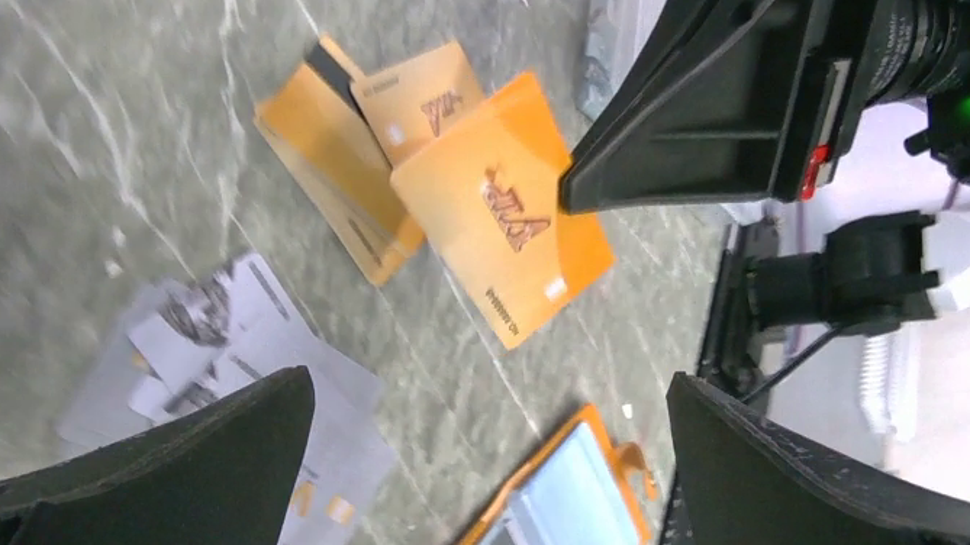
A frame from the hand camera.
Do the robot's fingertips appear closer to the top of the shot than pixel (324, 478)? yes
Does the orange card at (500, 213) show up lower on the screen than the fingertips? no
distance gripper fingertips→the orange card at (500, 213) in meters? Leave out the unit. 0.071
